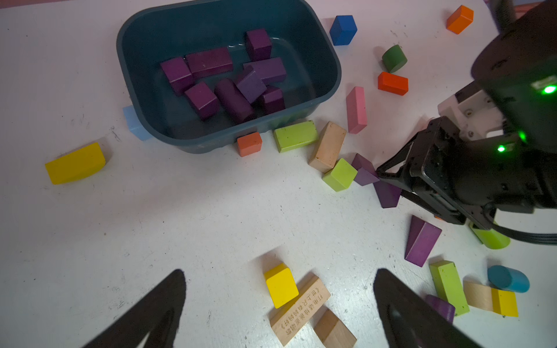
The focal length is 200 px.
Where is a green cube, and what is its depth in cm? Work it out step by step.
Position in the image: (339, 177)
Edge pixels: (331, 187), (350, 165)
Size in the image = sqrt((350 - 331)^2 + (187 - 165)^2) = 29 px
True size ≈ 3.8 cm
Depth = focal length * true size / size in the image = 200 * 3.8 / 29 = 26.2 cm
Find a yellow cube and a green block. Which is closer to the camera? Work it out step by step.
Yellow cube: pixel (279, 279), depth ≈ 21.3 cm
Green block: pixel (447, 283), depth ≈ 26.4 cm
Depths: 21.3 < 26.4
Answer: yellow cube
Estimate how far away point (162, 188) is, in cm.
23.9
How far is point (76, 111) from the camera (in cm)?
24.2
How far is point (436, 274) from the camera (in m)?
0.27
